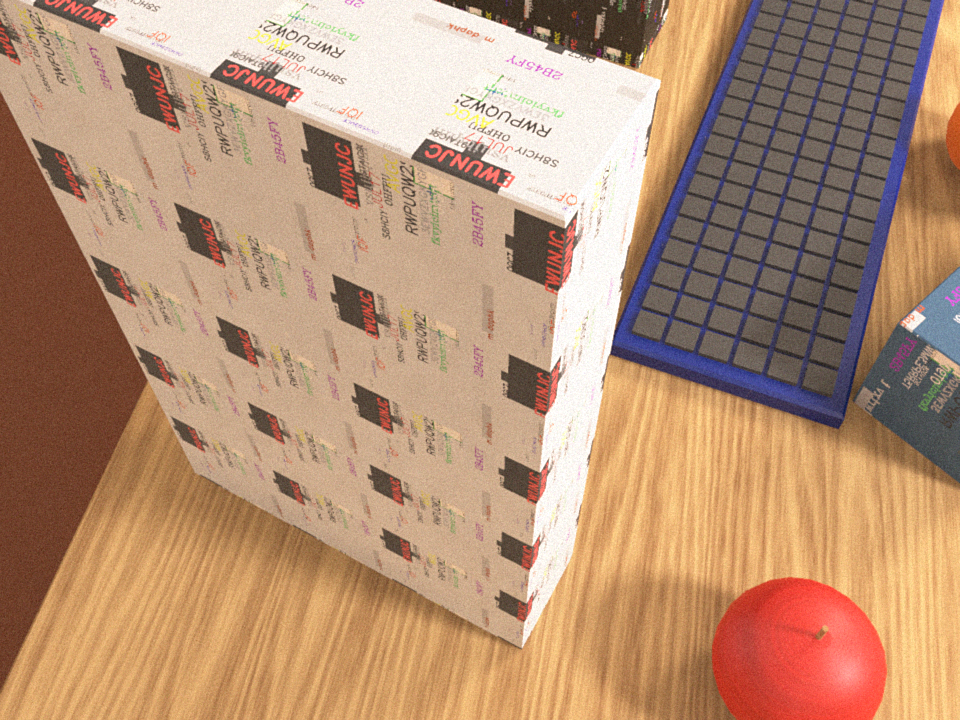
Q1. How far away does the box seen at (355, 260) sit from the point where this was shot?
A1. ~28.1 centimeters

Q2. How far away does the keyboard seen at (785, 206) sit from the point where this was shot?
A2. ~60.5 centimeters

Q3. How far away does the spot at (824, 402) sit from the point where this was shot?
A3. ~53.1 centimeters

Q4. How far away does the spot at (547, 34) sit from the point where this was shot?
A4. ~71.2 centimeters

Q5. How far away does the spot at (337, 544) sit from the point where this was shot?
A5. ~49.1 centimeters

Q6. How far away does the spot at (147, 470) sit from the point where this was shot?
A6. ~52.4 centimeters

